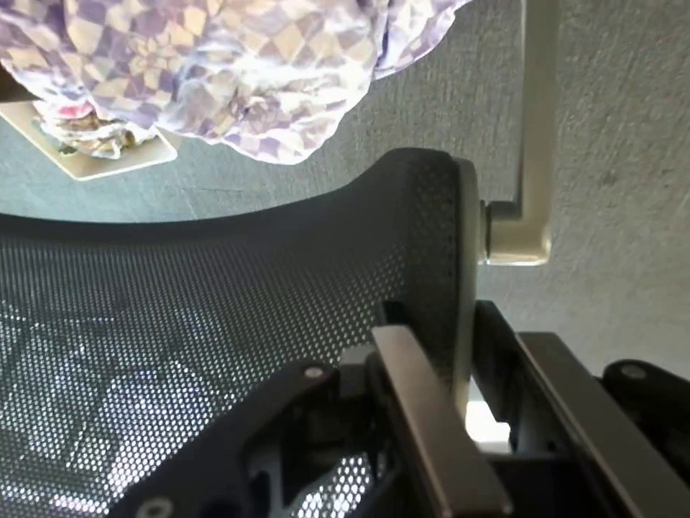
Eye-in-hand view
Operator: Which one is closer up, point (599,197) or point (3,89)?
Robot: Point (3,89).
Operator: Not the pixel distance, the real one: how far is point (644,82) from point (3,89)?
Robot: 1.5 m.
Operator: What is the distance between the camera and the cream tray located at (121,167)?
Robot: 1.5 m.
Operator: From point (383,344), how far is the cream tray located at (121,167)?
Robot: 1.6 m.
